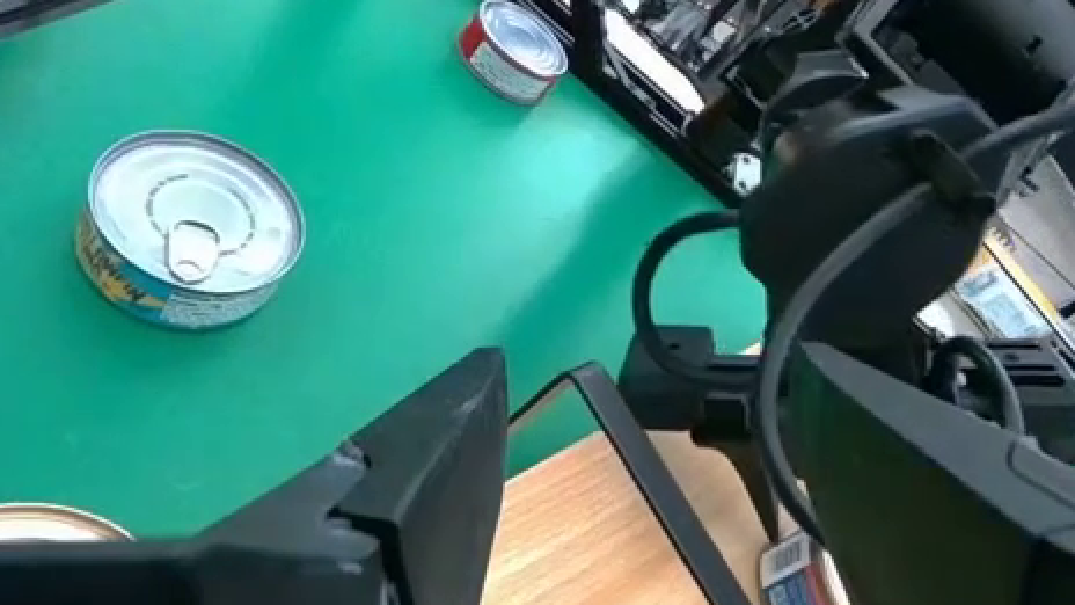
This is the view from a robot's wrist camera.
Q1. Planning a pinch grasp on the blue-and-red labelled tin at (510,47): how wide is it?
A1. Approximately 7.6 cm.

Q2. What's the 3D distance the gold-lidded tin at (191,232) to the blue-and-red labelled tin at (510,47)?
A2. Approximately 31.7 cm.

Q3. Camera distance of the gold-lidded tin at (191,232)?
A3. Approximately 31.8 cm.

